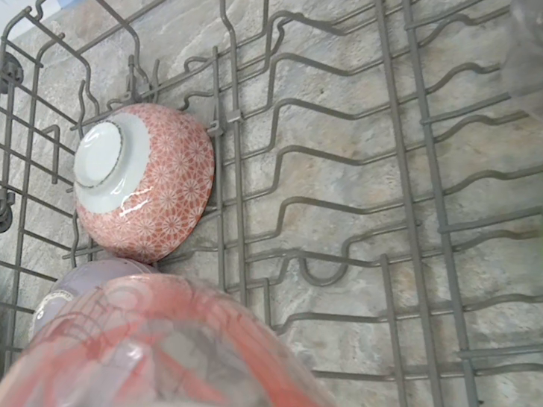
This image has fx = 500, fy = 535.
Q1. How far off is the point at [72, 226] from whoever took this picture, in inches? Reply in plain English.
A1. From the viewpoint of this photo, the point at [72, 226] is 16.7 inches away.

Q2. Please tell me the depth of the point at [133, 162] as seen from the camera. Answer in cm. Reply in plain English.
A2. From the viewpoint of this photo, the point at [133, 162] is 32.3 centimetres away.

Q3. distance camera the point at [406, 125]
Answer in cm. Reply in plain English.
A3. The range from the camera to the point at [406, 125] is 31.5 centimetres.

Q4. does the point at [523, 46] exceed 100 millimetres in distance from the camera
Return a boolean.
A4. true

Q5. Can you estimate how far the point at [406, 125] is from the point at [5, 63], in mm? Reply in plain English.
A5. The vector from the point at [5, 63] to the point at [406, 125] has a length of 303 millimetres.

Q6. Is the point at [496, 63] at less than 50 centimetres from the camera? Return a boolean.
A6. true

